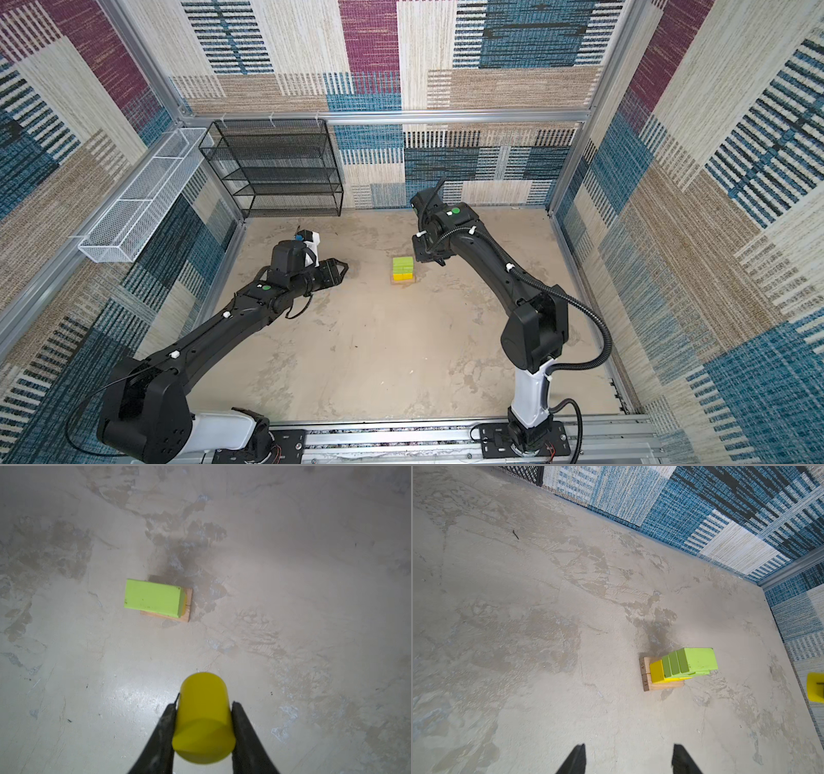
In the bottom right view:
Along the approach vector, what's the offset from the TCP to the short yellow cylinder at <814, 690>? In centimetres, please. 8.8 cm
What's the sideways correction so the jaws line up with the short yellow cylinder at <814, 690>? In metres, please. 0.198 m right
